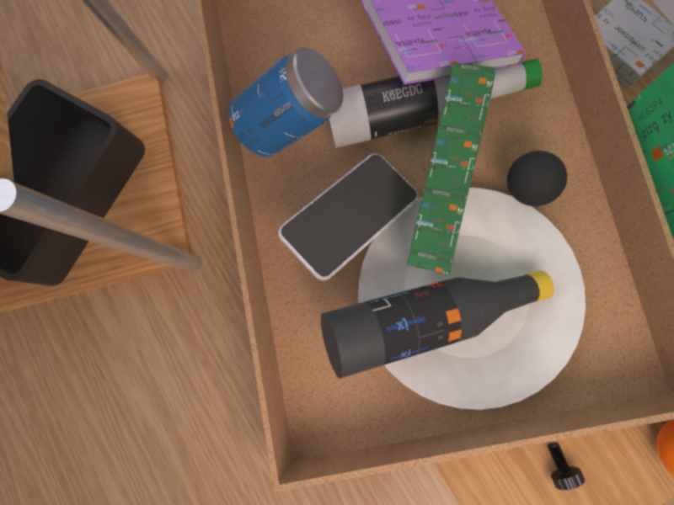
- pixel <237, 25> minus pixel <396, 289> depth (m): 0.08
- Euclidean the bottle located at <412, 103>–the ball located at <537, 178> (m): 0.15
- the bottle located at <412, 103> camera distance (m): 0.47
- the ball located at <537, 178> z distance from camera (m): 0.43
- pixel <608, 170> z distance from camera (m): 0.47
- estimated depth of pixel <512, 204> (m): 0.48
